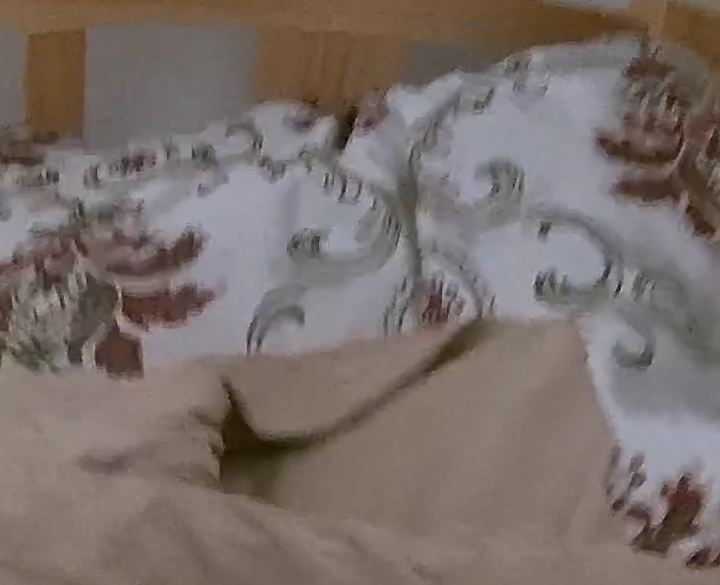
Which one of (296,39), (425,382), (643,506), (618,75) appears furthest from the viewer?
(296,39)

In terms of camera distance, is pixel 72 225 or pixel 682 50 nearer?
pixel 72 225

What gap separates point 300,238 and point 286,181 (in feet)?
0.179

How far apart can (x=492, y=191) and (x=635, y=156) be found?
0.283 feet

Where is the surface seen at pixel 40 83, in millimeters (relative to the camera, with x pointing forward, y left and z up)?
(561, 267, 183)

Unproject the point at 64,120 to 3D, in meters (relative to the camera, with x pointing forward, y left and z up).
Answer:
(0.572, 0.247, 0.150)

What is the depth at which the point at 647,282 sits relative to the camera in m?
0.328

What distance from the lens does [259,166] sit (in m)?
0.459

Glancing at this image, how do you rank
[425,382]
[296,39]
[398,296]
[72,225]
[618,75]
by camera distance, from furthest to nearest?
[296,39] → [618,75] → [72,225] → [398,296] → [425,382]

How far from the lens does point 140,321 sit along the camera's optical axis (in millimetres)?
336

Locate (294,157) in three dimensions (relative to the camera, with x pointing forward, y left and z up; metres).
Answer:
(0.458, 0.042, 0.085)

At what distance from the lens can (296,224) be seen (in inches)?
15.69

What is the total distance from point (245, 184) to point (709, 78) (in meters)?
0.321

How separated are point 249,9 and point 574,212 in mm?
335

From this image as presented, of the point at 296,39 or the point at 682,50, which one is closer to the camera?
the point at 682,50

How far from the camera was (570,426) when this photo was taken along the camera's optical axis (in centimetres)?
23.6

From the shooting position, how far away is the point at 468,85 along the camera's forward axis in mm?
507

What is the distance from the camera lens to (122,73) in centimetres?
57.1

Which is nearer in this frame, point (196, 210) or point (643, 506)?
point (643, 506)

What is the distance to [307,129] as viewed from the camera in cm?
52.1

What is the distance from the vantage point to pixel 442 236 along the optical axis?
37.3 cm

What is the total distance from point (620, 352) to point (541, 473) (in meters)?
0.090

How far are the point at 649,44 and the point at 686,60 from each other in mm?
30
